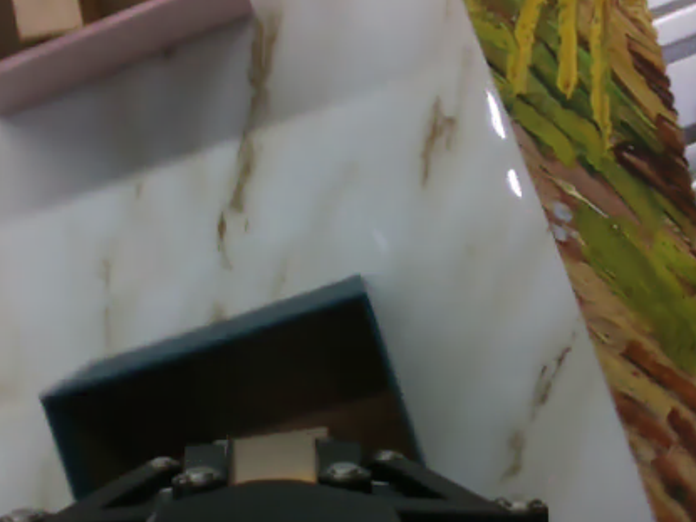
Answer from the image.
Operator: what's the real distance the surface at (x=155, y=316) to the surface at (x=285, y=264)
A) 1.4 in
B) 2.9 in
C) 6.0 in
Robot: B
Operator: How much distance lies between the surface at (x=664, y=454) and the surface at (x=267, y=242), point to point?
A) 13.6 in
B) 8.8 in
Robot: B
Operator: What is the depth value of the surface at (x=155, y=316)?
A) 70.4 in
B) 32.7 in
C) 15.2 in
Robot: C
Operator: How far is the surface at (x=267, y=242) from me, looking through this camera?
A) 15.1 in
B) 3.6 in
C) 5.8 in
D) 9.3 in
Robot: A
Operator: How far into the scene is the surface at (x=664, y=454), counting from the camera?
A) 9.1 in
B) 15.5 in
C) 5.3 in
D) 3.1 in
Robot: B
